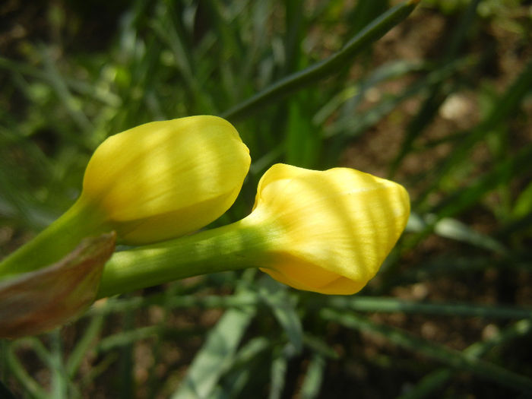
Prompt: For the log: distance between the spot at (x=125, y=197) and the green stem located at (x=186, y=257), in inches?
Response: 0.5

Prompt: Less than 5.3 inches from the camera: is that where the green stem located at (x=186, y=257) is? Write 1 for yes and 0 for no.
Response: 1

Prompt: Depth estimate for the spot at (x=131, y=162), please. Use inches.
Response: 3.7

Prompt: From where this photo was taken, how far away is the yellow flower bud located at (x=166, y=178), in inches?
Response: 3.7

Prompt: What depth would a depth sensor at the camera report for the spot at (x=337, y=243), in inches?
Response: 3.8

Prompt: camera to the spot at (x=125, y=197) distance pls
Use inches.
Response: 3.8

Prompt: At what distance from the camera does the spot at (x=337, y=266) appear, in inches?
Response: 3.8

